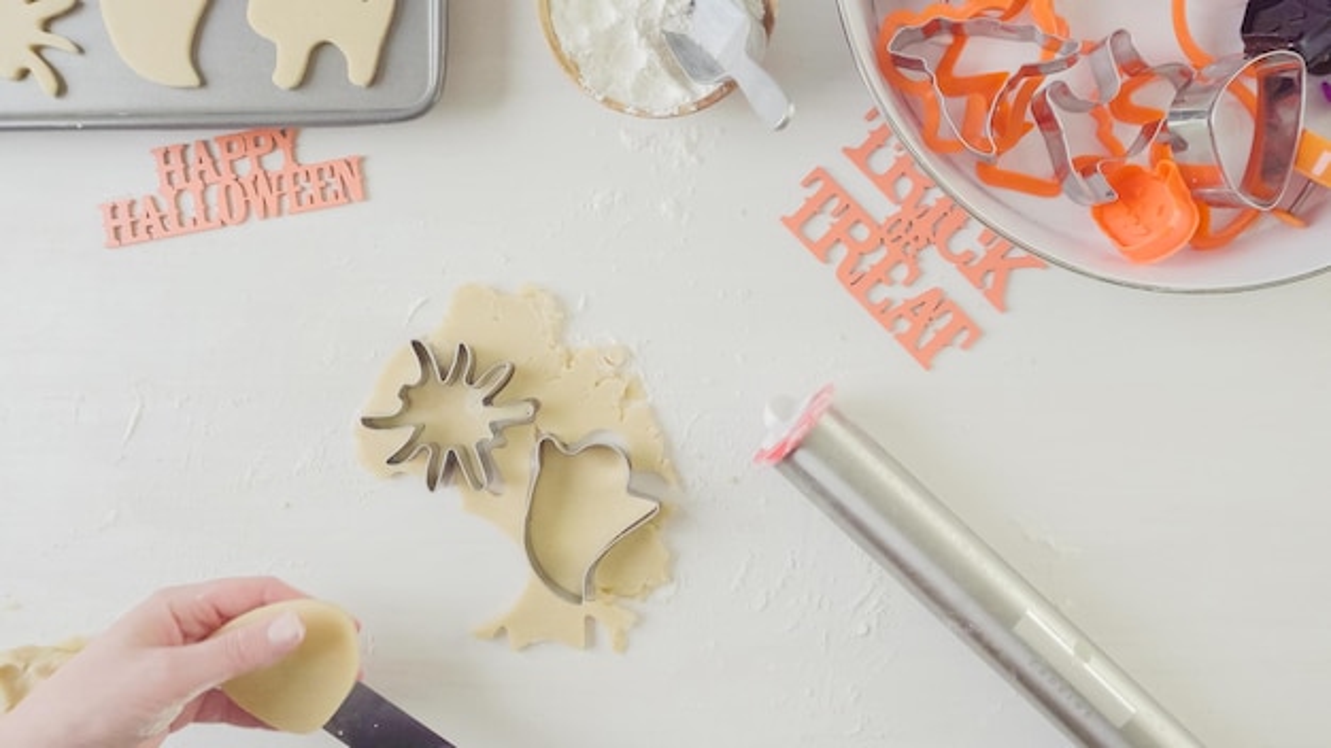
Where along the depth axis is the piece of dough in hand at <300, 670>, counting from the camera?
103.0cm
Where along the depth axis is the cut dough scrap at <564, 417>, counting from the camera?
108.9cm
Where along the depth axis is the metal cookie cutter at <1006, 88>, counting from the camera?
103.2cm
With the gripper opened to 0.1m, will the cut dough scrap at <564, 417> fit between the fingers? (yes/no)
No
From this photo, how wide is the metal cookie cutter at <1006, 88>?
9.9cm
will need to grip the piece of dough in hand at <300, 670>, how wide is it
7.6cm
